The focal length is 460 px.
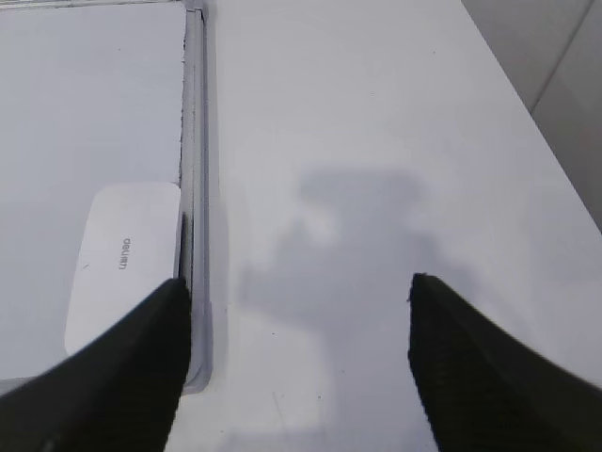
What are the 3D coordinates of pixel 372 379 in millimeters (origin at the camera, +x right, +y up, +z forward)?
(44, -108, 294)

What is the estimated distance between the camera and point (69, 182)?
0.377m

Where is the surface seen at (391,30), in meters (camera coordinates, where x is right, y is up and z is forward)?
(0.097, 0.196, 0.510)

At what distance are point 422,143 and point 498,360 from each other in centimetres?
35.1

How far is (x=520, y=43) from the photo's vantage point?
82.5cm

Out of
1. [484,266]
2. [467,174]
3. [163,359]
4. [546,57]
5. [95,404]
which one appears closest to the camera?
[95,404]

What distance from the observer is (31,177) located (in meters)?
0.380

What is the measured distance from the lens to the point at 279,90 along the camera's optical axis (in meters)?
0.451

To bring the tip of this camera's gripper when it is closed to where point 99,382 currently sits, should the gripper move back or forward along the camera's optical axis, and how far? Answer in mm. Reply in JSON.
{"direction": "back", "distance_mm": 47}

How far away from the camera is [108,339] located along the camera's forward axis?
0.088m

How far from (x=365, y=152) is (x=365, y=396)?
20.5cm

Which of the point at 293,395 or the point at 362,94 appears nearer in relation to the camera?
the point at 293,395

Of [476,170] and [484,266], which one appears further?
[476,170]

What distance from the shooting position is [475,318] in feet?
0.309

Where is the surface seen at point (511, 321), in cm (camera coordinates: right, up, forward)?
(14.2, -7.7, 31.8)

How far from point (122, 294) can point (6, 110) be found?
0.259 m

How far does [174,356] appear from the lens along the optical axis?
0.345 ft

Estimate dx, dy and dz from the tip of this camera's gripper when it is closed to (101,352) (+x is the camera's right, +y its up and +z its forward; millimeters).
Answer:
(-35, 0, -38)

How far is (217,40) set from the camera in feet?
1.623

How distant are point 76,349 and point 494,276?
0.279 m

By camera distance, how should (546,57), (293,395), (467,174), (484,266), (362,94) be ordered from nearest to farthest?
(293,395)
(484,266)
(467,174)
(362,94)
(546,57)

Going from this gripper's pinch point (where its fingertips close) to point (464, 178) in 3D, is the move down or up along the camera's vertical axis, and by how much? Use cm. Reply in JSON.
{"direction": "up", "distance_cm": 5.1}

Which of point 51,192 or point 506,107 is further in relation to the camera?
point 506,107

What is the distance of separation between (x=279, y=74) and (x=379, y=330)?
10.83 inches

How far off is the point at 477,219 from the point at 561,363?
11.5 centimetres

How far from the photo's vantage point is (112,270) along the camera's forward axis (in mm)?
290

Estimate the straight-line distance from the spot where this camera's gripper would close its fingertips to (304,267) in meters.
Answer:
0.219
